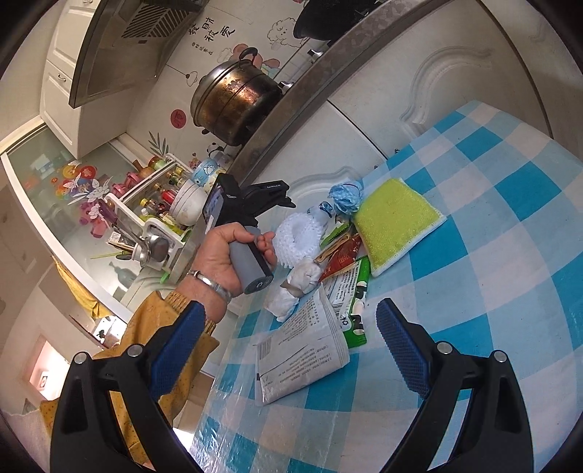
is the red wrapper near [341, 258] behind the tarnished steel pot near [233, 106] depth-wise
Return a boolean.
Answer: False
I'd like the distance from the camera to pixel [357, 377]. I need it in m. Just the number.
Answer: 0.159
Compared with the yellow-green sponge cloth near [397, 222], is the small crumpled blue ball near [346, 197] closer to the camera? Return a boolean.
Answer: False
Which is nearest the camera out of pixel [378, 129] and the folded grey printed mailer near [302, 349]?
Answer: folded grey printed mailer near [302, 349]
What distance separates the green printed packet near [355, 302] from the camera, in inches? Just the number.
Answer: 8.0
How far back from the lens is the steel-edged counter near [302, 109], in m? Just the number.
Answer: 0.333
